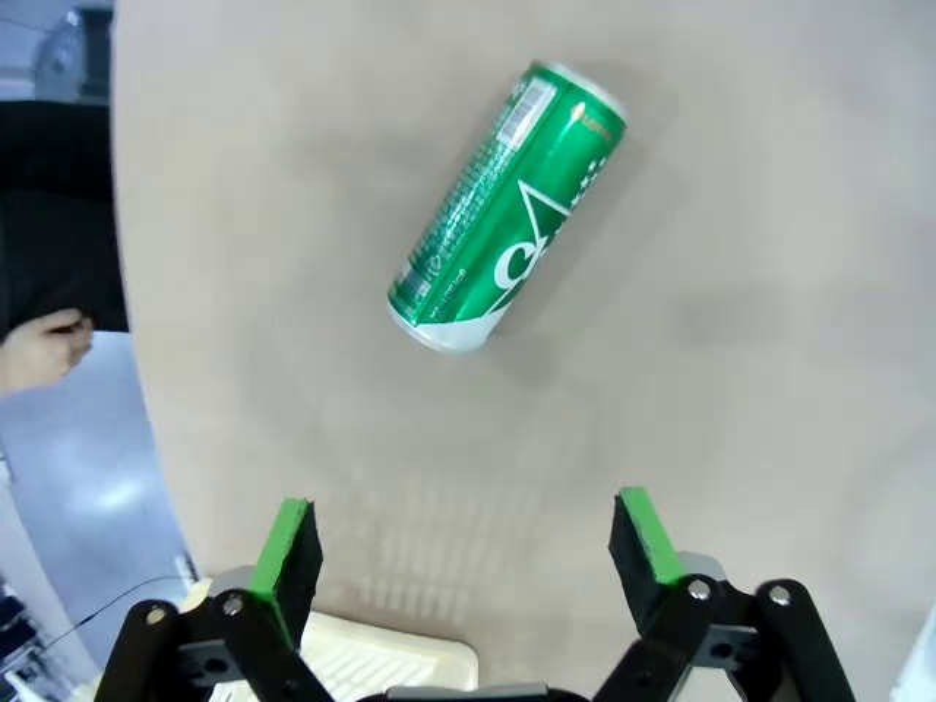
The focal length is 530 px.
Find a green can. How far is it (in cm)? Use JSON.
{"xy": [553, 135], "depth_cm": 19.5}
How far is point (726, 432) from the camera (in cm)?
25.6
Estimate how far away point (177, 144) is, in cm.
30.0
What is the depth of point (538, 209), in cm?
21.1
